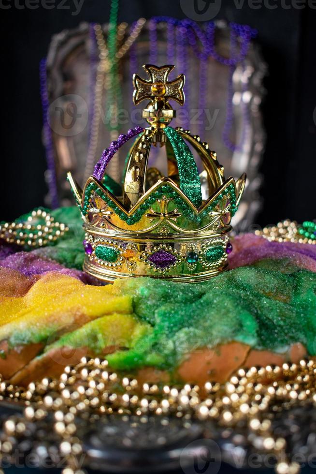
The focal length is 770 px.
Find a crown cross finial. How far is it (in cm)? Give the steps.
Position in the image: (158, 85)
Edges: (133, 84), (183, 86)
Size in pixels = √((183 - 133)² + (86 - 84)²) = 50 px
Physical size ≈ 3.2 cm
Distance = focal length · physical size / size in pixels = 770 · 3.2 / 50 = 49.3 cm
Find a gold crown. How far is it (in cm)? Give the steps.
Position in the image: (157, 200)
Edges: (153, 275), (168, 66)
Size in pixels = √((168 - 153)² + (275 - 66)²) = 210 px
Physical size ≈ 13.0 cm
Distance = focal length · physical size / size in pixels = 770 · 13.0 / 210 = 47.7 cm
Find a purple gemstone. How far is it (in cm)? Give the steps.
Position in the image: (162, 259)
Edges: (148, 258), (176, 259)
Size in pixels = √((176 - 148)² + (259 - 258)²) = 28 px
Physical size ≈ 1.7 cm
Distance = focal length · physical size / size in pixels = 770 · 1.7 / 28 = 46.8 cm
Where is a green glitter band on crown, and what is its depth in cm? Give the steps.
Position in the image: (158, 195)
Edges: (84, 202), (235, 202)
Size in pixels = 235 - 84 = 151 px
Physical size ≈ 9.1 cm
Distance = focal length · physical size / size in pixels = 770 · 9.1 / 151 = 46.4 cm
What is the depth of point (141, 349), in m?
0.396
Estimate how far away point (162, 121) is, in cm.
49.8
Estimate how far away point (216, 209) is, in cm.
48.1
